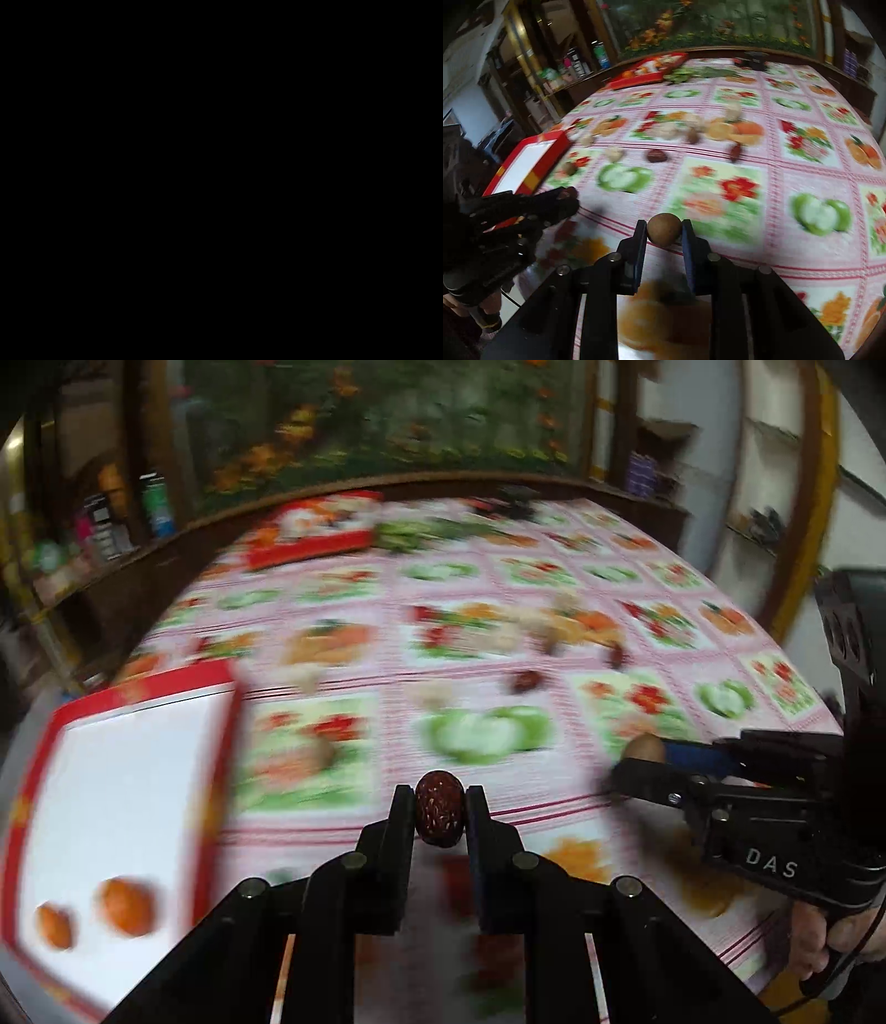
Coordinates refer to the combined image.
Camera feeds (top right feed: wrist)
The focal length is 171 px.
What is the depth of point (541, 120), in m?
3.263
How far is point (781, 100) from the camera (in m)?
0.248
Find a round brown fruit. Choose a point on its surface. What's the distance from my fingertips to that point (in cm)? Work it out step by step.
Where the fingertips would meet: pixel (664, 230), depth ≈ 12.9 cm
Round brown fruit: pixel (664, 229), depth ≈ 10.8 cm
Forward = object depth − fingertip depth = 10.8 − 12.9 = -2.1 cm
Right of the fingertips ≈ 0.0 cm
Down from the fingertips ≈ -0.6 cm
Total distance = √(forward² + right² + down²) = √((-2.1)² + 0.0² + (-0.6)²) = 2.2 cm
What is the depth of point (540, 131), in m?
2.915
